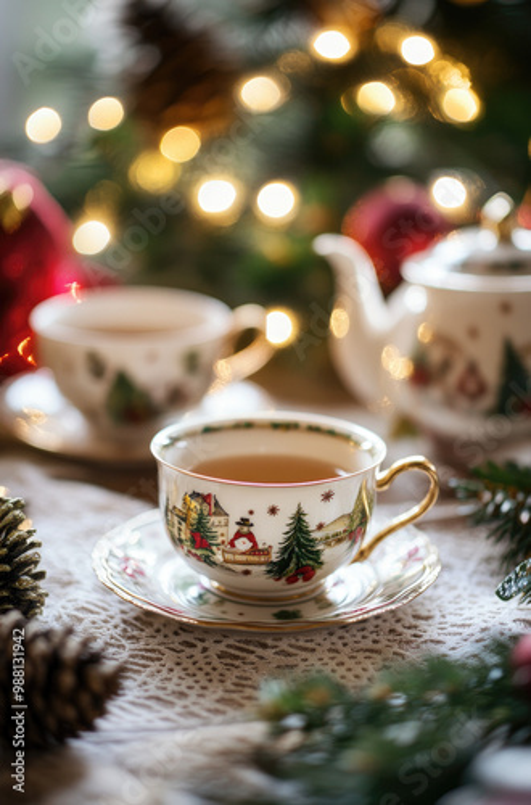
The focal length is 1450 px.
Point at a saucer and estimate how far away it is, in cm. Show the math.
Position in the image: (201, 606)
Edge pixels: (98, 577), (427, 586)
Size in the image = √((427 − 98)² + (586 − 577)²) = 329 px
Real size ≈ 13.6 cm
Distance from the camera = focal length × real size ÷ size in the image = 1450 × 13.6 ÷ 329 = 59.9 cm
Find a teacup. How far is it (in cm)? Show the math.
Position in the image: (274, 509)
Edge pixels: (161, 503), (435, 496)
Size in the image = √((435 − 161)² + (503 − 496)²) = 274 px
Real size ≈ 11.0 cm
Distance from the camera = focal length × real size ÷ size in the image = 1450 × 11.0 ÷ 274 = 58.2 cm
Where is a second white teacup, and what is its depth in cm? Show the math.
Position in the image: (140, 351)
Edge pixels: (37, 355), (269, 345)
Size in the image = √((269 − 37)² + (355 − 345)²) = 232 px
Real size ≈ 12.3 cm
Distance from the camera = focal length × real size ÷ size in the image = 1450 × 12.3 ÷ 232 = 76.9 cm
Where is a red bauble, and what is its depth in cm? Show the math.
Position in the image: (395, 226)
Edge pixels: (380, 284), (415, 184)
Size in the image = √((415 − 380)² + (284 − 184)²) = 106 px
Real size ≈ 6.1 cm
Distance from the camera = focal length × real size ÷ size in the image = 1450 × 6.1 ÷ 106 = 83.4 cm
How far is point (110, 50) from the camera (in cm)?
91.9
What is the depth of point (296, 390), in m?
0.882
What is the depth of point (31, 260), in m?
0.785
